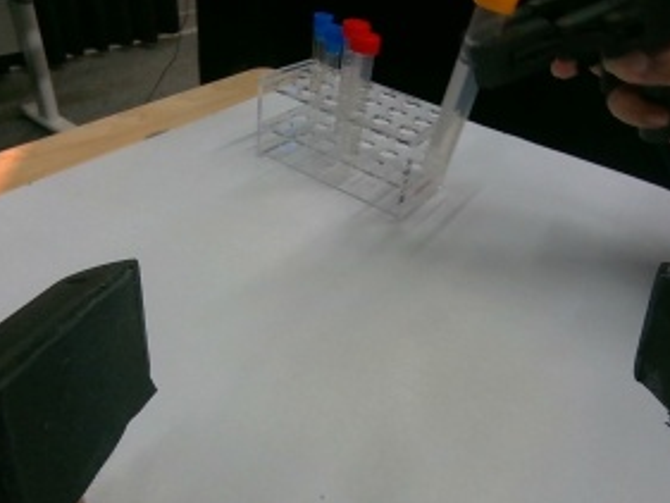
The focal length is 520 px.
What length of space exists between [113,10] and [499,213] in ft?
7.761

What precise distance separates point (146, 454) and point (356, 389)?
0.111 m

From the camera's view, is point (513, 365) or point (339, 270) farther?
point (339, 270)

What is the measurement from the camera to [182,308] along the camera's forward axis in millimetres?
319

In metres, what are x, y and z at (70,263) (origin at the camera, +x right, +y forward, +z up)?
(-0.173, 0.340, -0.008)

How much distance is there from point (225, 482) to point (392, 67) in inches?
42.54

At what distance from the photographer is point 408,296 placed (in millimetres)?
350

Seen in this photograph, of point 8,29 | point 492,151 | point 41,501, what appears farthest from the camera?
point 8,29

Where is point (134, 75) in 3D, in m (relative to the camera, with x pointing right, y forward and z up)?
(-0.847, 2.219, 0.747)

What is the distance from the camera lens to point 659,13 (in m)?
0.243

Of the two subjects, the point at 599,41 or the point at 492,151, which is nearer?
the point at 599,41

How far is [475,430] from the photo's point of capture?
0.271 metres

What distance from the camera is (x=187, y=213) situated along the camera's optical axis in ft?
1.305

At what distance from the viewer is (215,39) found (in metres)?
1.512

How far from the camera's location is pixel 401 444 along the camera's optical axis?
0.855 feet

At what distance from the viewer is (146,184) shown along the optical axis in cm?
42.3

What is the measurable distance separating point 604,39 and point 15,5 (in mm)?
1743
